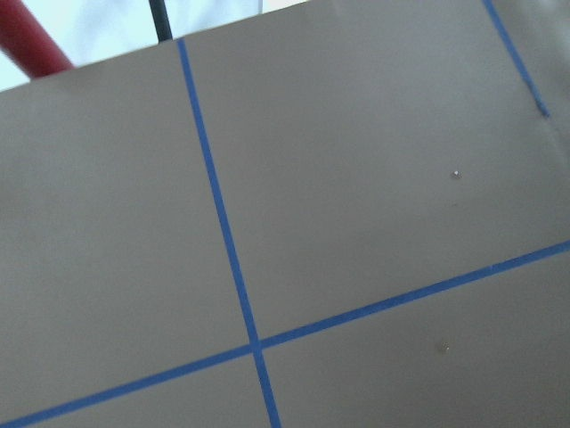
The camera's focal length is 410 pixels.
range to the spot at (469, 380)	42.1 cm
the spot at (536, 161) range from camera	48.0 cm
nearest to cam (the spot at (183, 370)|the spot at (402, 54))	the spot at (183, 370)
